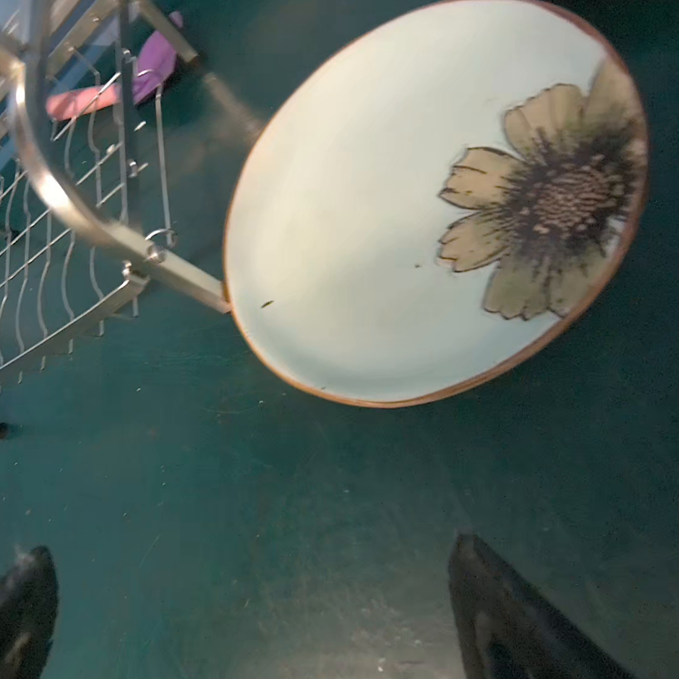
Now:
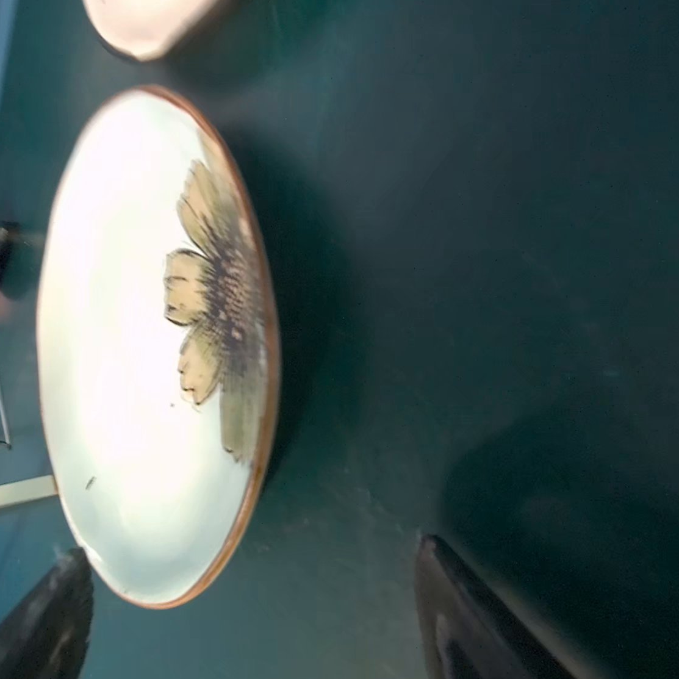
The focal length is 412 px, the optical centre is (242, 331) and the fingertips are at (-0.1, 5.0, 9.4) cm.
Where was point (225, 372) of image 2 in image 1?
[509, 254]
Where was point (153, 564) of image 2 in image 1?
[351, 376]
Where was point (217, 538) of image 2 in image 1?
[461, 372]
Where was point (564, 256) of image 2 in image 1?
out of view
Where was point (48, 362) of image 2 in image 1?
[250, 187]
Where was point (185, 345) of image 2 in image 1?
[458, 223]
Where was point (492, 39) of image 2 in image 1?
out of view
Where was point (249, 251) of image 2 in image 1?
[635, 165]
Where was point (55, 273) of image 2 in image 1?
[298, 116]
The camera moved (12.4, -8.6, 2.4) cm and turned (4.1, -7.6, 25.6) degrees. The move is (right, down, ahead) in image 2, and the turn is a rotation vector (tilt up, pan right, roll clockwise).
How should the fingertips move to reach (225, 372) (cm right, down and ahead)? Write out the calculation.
Same point in image 1: (509, 254)
Lens distortion: small
Corrected for the turn = (509, 254) rotated by (-4.1, 7.6, -25.6) degrees = (525, 150)
Disparity in x = 525 - 225 = 300 px
Pixels from centre = 525 - 242 = 283 px
Depth = (focal length * move right - pixels from centre * move ahead) / disparity = (412 * 12.4 - 283 * 2.4) / 300 = (5108.8 - 679.2) / 300 = 4429.6 / 300 = 14.8 cm
Right of the camera = (x - centre x) * depth / focal length = (225 - 242) * 14.8 / 412 = -0.6 cm
Down from the camera = (y - centre y) * depth / focal length = (372 - 331) * 14.8 / 412 = 1.5 cm
From the fingertips = (right, down, depth) - fingertips = (-0.6, 1.5, 14.8) - (-0.1, 5.0, 9.4) = (-0.5, -3.5, 5.4) cm
Between the fingers? no
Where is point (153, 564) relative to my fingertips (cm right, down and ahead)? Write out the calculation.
Same point in image 1: (351, 376)
Lens distortion: small
Corrected for the turn = (351, 376) rotated by (-4.1, 7.6, -25.6) degrees = (427, 341)
Disparity in x = 427 - 153 = 274 px
Pixels from centre = 427 - 242 = 185 px
Depth = (focal length * move right - pixels from centre * move ahead) / disparity = (412 * 12.4 - 185 * 2.4) / 274 = (5108.8 - 444) / 274 = 4664.8 / 274 = 17.0 cm
Right of the camera: about -3.7 cm
Down from the camera: about 9.0 cm
From the fingertips = (right, down, depth) - fingertips = (-3.7, 9.0, 17.0) - (-0.1, 5.0, 9.4) = (-3.6, 4.0, 7.6) cm
Between the fingers? no
